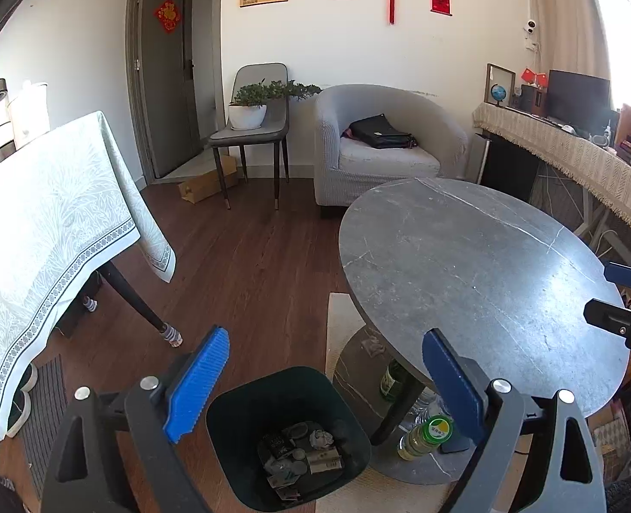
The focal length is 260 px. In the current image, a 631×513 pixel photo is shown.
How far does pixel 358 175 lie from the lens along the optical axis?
1.110 metres

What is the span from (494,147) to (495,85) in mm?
479

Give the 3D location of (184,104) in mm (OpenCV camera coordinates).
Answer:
(-1319, -1514, 2074)

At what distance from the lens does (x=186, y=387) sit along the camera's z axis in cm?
7.1

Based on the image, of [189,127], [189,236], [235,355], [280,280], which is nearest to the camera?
[235,355]

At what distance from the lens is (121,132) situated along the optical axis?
1.489 m

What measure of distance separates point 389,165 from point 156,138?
1990 millimetres

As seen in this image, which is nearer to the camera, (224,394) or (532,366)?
(532,366)

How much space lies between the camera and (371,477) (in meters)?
0.436

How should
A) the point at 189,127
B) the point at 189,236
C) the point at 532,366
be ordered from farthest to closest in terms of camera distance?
the point at 189,127 → the point at 189,236 → the point at 532,366

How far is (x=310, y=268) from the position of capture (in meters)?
1.049

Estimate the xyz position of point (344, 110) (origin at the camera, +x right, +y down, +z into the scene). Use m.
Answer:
(0.151, -0.796, 1.283)

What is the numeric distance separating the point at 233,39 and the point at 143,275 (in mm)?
1511

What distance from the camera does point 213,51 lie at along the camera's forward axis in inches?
50.04

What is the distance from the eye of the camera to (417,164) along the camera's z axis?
1064mm

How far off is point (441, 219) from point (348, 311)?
584 millimetres

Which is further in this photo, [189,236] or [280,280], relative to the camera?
[189,236]

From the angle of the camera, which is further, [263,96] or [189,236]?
[189,236]

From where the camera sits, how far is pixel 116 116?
1382 millimetres

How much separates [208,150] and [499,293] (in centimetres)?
292.4

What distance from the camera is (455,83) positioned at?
49.45 inches

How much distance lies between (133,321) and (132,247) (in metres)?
0.570

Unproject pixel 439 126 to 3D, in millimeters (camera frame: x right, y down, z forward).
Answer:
(593, -625, 1057)
